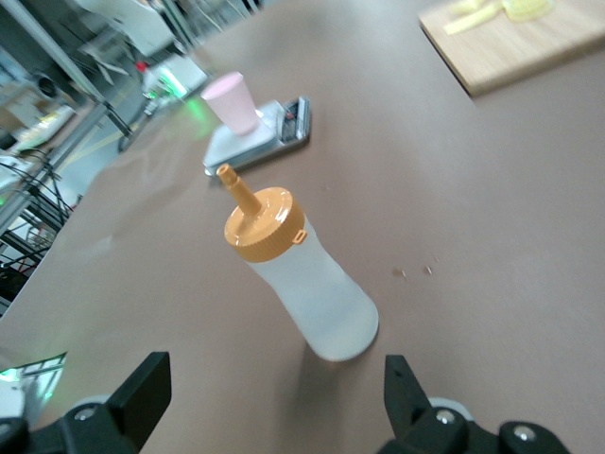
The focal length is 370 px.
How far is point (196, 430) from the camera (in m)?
0.336
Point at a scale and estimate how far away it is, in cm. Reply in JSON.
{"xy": [285, 130], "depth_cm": 63.1}
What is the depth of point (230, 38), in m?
1.478
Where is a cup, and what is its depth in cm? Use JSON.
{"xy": [228, 96], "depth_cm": 59.9}
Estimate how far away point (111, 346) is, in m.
0.477
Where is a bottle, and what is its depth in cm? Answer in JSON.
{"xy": [269, 231], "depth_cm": 22.2}
